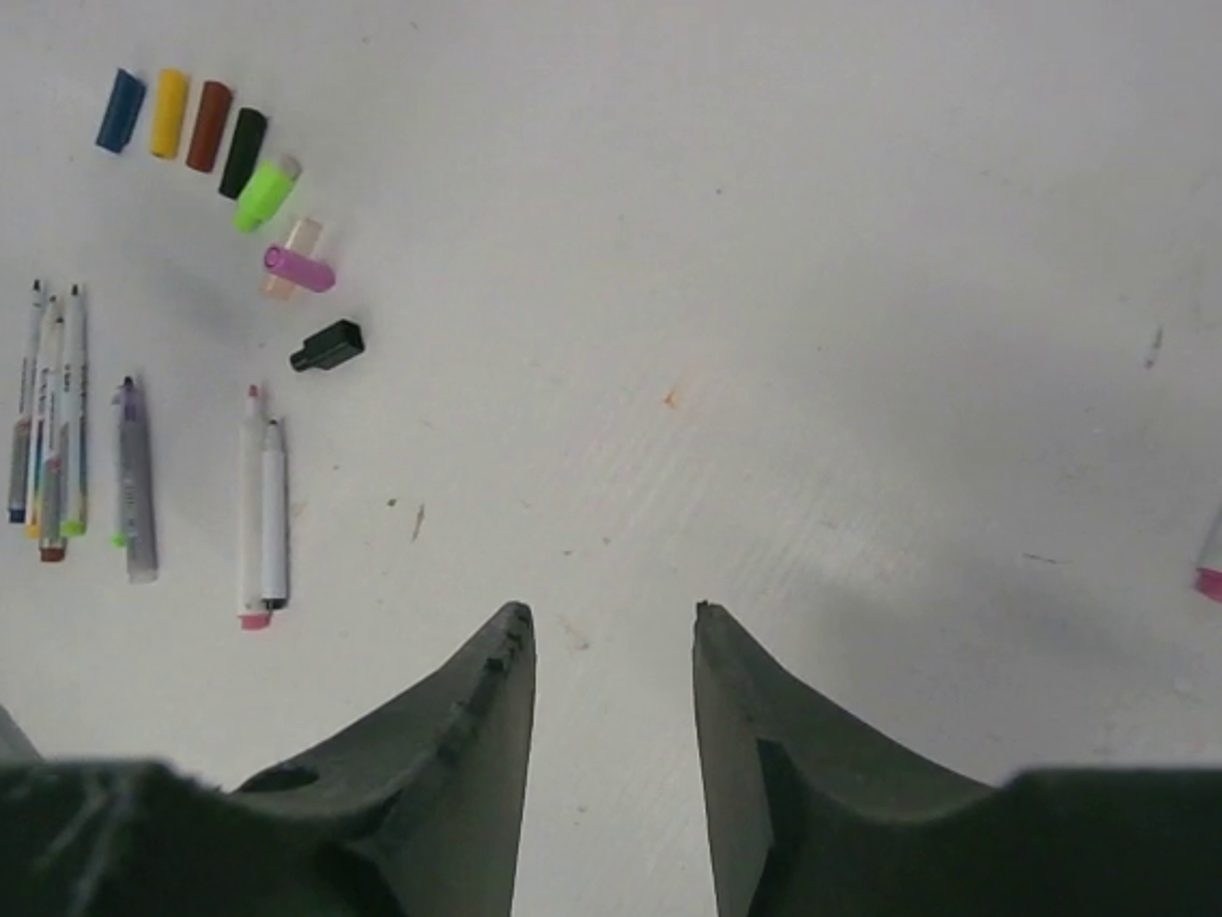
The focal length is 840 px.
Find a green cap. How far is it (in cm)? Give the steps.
Position in the image: (267, 188)
Opposite edges: (241, 228), (288, 157)
Span in pixels = √((288 - 241)² + (228 - 157)²) = 85 px
Real span ≈ 4.0 cm
Distance = focal length · real span / span in pixels = 840 · 4.0 / 85 = 39.5 cm
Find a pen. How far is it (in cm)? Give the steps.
Position in the image: (272, 446)
Opposite edges: (274, 420), (274, 610)
Span in pixels = 610 - 420 = 190 px
Real span ≈ 8.5 cm
Distance = focal length · real span / span in pixels = 840 · 8.5 / 190 = 37.6 cm
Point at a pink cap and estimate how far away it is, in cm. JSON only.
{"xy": [1218, 586], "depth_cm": 22.7}
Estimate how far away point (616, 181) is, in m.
0.316
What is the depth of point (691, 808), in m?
0.289
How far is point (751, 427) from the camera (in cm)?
28.9
